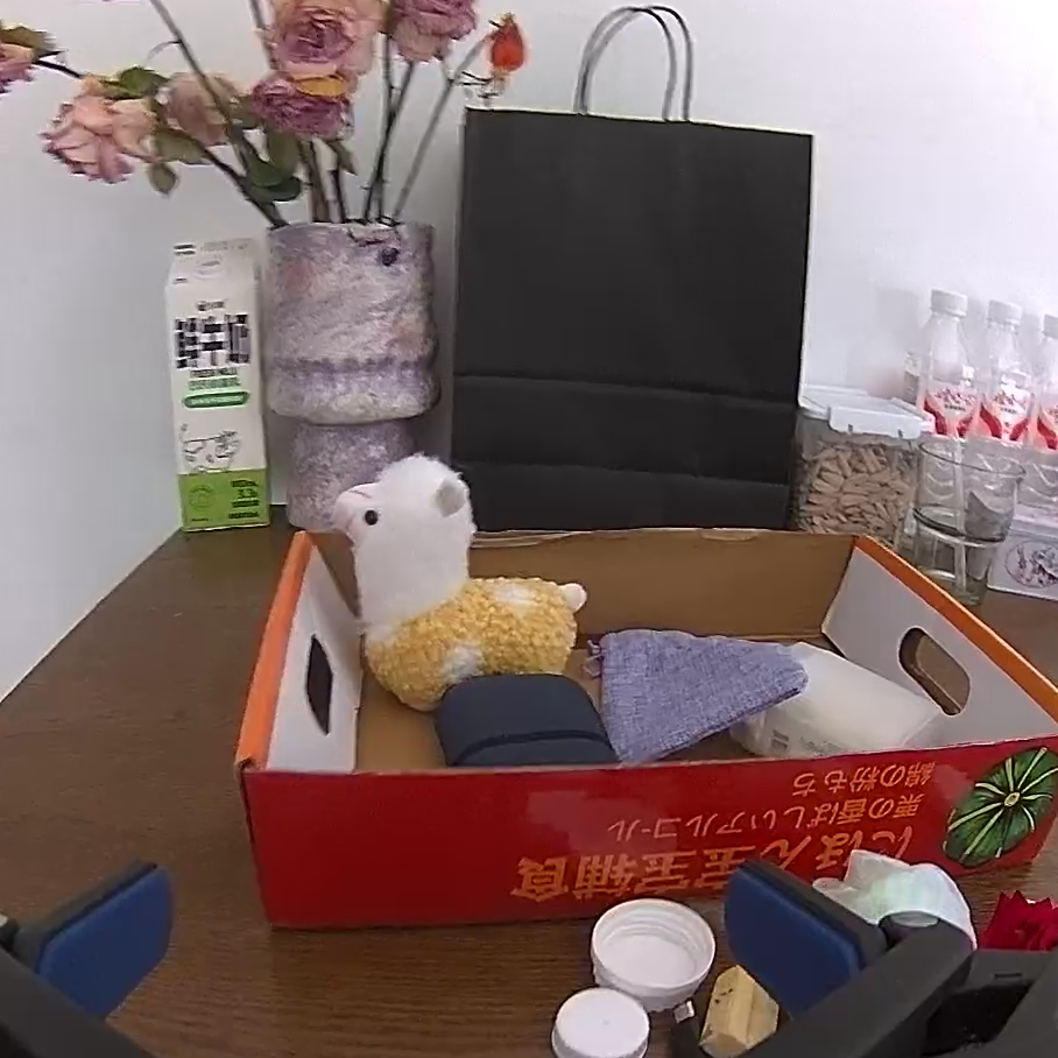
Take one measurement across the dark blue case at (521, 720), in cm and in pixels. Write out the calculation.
Real size ≈ 7.3 cm
Edges: (434, 722), (601, 719)
Size in the image = √((601 - 434)² + (722 - 719)²) = 167 px
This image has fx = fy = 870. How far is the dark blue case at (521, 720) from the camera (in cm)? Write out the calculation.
Depth = focal length × real size / size in the image = 870 × 7.3 / 167 = 38.0 cm
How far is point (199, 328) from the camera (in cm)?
61.3
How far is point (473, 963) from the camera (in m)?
0.283
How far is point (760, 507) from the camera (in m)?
0.613
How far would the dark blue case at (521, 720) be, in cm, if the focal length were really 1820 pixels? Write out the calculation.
Depth = focal length × real size / size in the image = 1820 × 7.3 / 167 = 79.6 cm
